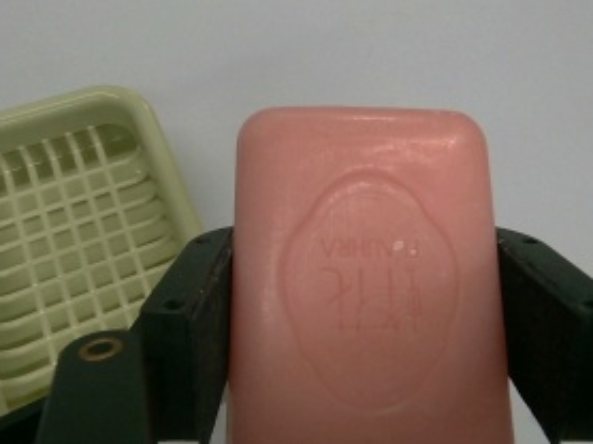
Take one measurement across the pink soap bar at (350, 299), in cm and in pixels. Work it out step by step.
True span ≈ 4.7 cm
Endpoints: (233, 299), (500, 299)
Apparent span = 500 − 233 = 267 px
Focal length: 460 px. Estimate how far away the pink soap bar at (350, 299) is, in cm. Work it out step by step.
Depth = focal length × true span / apparent span = 460 × 4.7 / 267 = 8.1 cm
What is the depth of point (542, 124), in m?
0.23
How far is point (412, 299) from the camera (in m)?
0.08
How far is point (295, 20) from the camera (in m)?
0.24
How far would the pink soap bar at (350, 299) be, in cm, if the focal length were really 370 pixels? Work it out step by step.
Depth = focal length × true span / apparent span = 370 × 4.7 / 267 = 6.5 cm
